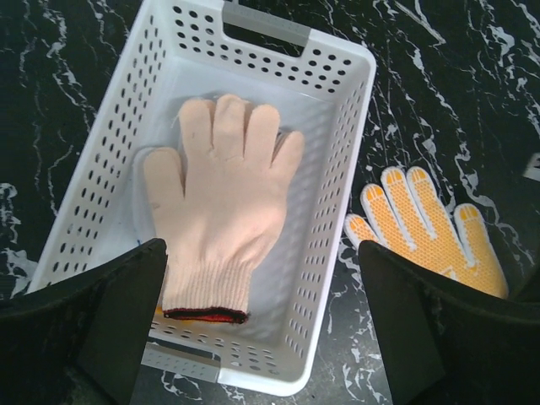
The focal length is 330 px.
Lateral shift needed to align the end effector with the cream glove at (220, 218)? left by 39 mm
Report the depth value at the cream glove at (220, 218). 302 mm
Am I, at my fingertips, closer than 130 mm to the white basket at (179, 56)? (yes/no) no
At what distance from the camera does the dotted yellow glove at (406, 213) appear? 353 mm
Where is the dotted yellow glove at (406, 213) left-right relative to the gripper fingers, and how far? right by 152 mm
